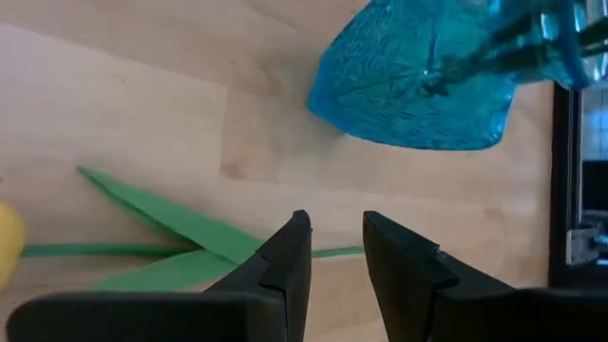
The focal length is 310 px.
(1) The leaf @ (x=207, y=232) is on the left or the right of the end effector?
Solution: Looks like left.
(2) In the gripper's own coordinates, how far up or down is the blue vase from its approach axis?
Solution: I'd say 0.056 m up.
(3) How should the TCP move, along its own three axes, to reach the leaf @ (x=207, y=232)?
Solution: You'd move 0.058 m left, 0.022 m down and 0.033 m forward.
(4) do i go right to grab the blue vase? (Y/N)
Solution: Y
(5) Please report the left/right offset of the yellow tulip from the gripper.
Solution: It comes to 0.103 m left.
